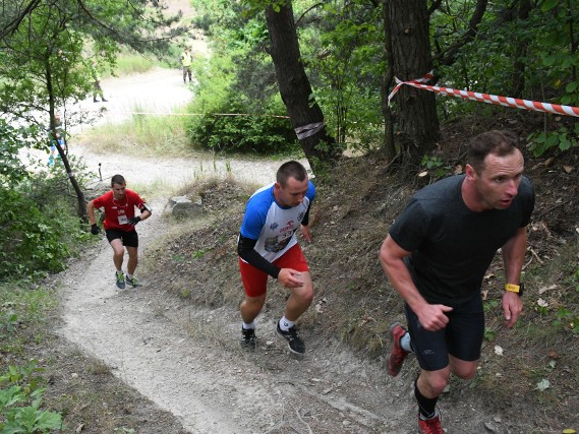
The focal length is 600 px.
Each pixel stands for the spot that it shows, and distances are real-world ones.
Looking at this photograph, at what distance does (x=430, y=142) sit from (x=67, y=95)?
1006 cm

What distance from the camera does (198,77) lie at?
24614mm

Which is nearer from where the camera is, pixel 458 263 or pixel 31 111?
pixel 458 263

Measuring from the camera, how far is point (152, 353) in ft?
22.2

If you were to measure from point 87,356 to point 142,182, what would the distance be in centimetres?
1252

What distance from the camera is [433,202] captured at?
137 inches

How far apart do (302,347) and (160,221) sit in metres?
8.46

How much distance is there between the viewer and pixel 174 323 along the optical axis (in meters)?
7.67

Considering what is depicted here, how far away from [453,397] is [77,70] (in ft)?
41.2

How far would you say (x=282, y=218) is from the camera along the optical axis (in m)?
5.34

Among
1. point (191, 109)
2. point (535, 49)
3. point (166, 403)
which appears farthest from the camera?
point (191, 109)

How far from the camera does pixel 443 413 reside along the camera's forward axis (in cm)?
461

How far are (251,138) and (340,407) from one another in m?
15.9

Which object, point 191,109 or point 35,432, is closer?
point 35,432

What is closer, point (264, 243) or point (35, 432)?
point (35, 432)

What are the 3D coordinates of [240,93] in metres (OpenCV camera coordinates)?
(-1.62, -4.13, 19.97)

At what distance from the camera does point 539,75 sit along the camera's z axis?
21.5 ft

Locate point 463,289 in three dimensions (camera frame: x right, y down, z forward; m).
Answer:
(1.11, 0.46, 3.83)

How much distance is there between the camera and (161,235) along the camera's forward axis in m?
12.3

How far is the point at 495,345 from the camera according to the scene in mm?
4887

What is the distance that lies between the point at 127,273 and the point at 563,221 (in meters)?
6.98

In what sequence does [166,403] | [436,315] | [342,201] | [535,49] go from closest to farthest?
[436,315]
[166,403]
[535,49]
[342,201]

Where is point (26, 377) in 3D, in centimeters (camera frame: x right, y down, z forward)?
(-237, 145, 544)
